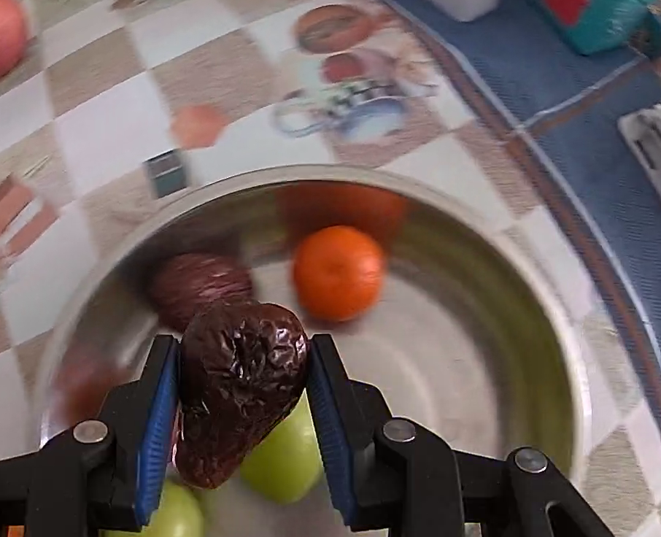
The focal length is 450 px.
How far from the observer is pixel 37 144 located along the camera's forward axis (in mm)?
218

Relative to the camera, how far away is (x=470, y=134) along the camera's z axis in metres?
0.233

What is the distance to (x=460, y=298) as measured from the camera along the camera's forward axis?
20.0 cm

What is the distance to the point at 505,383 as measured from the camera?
190 mm

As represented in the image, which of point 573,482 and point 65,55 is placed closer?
point 573,482

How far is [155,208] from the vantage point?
0.215m

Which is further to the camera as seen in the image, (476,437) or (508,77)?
(508,77)

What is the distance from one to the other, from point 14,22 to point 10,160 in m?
0.111

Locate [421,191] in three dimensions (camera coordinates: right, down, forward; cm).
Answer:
(4.0, -3.2, 18.8)

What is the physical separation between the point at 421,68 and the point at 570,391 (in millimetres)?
189

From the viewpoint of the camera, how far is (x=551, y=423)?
0.170m

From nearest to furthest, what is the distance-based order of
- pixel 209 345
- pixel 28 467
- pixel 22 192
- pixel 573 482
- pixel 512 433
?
pixel 28 467, pixel 209 345, pixel 573 482, pixel 512 433, pixel 22 192

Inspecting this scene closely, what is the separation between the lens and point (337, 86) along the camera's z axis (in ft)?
0.774

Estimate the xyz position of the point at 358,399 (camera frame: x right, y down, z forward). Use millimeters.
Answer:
(7, 28, 94)

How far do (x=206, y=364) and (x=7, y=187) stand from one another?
0.202 metres

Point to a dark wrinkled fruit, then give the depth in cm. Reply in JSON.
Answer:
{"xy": [241, 381], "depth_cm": 10.4}

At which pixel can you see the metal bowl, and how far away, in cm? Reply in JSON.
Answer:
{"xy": [518, 338], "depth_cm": 18.6}

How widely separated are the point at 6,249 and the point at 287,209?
161mm

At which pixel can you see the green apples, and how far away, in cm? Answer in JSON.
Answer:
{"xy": [284, 462], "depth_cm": 15.4}

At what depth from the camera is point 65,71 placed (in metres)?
0.237
